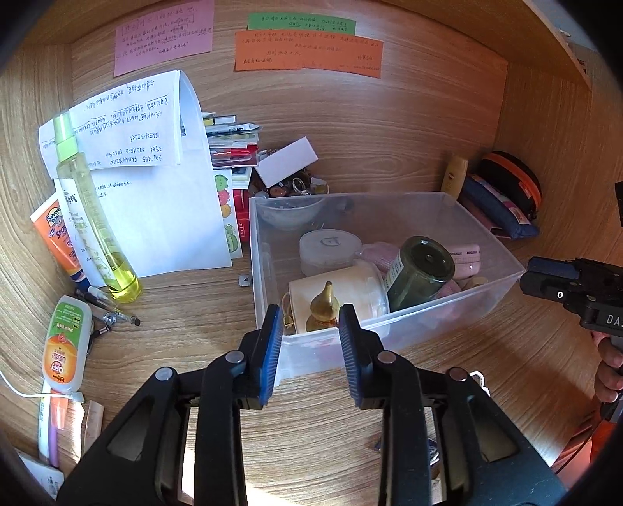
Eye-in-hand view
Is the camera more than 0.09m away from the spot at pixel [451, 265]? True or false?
true
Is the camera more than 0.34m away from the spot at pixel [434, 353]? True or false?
false
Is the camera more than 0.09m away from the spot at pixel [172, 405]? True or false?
false
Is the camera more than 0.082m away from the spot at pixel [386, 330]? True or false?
true
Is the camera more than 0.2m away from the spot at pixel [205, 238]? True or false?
true
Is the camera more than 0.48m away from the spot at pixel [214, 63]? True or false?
false
